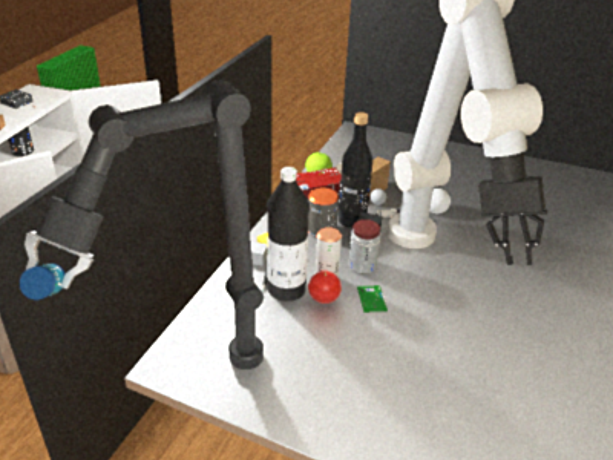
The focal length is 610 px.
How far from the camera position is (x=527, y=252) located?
1.161 meters

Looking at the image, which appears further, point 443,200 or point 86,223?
point 443,200

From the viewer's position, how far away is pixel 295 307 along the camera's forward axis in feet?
4.446

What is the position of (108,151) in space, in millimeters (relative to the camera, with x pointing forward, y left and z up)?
(892, 297, 118)

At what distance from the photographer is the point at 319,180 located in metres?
1.671

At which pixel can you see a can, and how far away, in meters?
(322, 210), 1.511 meters

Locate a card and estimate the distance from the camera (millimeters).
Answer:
(371, 299), 1385 millimeters

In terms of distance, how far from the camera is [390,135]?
6.690 feet

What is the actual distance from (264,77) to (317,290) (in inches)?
40.41

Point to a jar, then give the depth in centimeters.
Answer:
(365, 246), 140.4 centimeters

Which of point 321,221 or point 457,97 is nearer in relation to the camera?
point 457,97

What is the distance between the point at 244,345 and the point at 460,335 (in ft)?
1.500

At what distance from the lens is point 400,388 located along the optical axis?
1.186 metres

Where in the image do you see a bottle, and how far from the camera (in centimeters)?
(42, 281), 84.6 centimeters

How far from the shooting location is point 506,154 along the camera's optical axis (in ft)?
3.591

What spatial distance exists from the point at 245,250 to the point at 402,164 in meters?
0.557

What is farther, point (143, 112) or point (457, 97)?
point (457, 97)

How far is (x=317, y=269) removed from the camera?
4.578 feet

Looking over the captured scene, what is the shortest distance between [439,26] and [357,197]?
2.103ft

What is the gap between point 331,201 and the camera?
59.29 inches

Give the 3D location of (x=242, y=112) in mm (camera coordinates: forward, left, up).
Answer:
(887, 93, 171)
